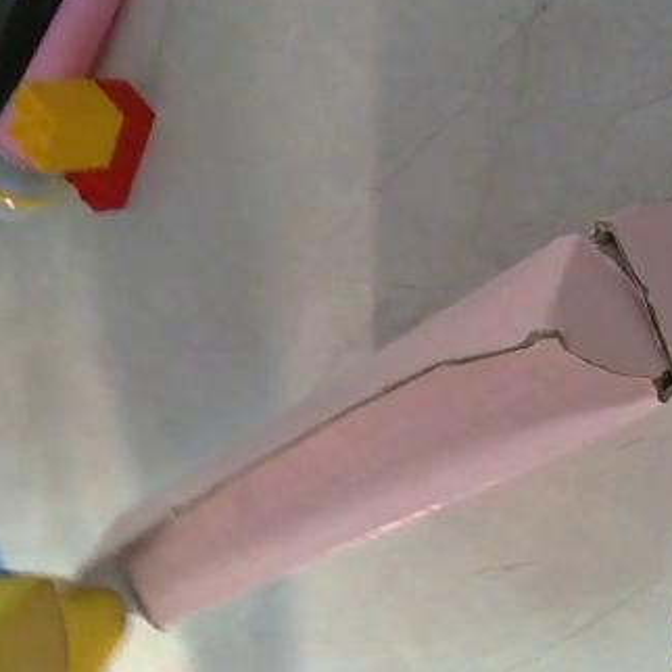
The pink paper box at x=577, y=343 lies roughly 5.6 centimetres from the fingertips.
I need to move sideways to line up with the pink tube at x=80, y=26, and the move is 14.2 centimetres left.
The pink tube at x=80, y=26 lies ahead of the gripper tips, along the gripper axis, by 36.3 centimetres.
